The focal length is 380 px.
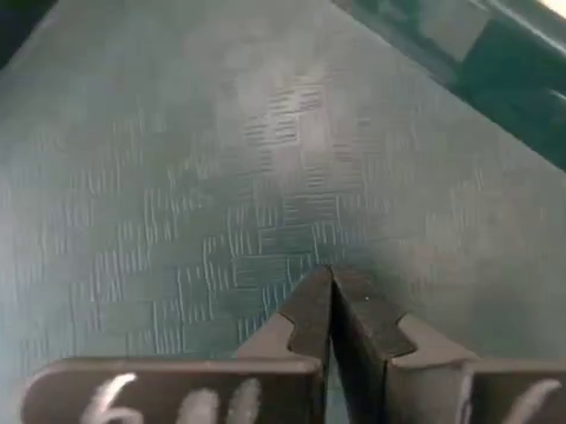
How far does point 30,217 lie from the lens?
0.119 metres

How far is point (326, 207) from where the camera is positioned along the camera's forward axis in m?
0.112

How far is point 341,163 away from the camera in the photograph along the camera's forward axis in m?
0.113

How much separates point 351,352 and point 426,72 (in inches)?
3.28

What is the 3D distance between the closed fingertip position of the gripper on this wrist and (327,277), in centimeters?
1.7

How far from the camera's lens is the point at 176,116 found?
0.117 m

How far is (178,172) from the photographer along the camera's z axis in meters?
0.116

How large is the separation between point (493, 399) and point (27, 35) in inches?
6.01

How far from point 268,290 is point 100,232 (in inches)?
2.10

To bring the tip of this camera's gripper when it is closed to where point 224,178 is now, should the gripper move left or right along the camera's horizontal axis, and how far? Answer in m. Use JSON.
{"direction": "left", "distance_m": 0.032}

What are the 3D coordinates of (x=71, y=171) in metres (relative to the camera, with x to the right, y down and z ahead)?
(-0.065, -0.012, 0.119)

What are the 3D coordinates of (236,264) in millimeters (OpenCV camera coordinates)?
(-13, 15, 112)

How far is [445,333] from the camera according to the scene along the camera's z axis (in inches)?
4.05

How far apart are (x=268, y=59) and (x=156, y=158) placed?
0.149ft

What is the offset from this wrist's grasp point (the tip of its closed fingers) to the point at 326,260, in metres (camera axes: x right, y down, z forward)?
(-0.002, -0.006, 0.001)

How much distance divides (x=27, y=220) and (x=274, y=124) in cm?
8.1

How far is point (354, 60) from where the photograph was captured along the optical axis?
4.51 inches

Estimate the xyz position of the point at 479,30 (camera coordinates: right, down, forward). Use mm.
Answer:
(58, -54, 110)

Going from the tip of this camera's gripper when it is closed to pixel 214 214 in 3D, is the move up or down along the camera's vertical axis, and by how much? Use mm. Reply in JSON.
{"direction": "up", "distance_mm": 19}

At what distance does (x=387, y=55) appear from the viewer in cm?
11.4

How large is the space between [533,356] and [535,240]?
3.2 cm

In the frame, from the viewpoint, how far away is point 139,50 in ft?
0.392
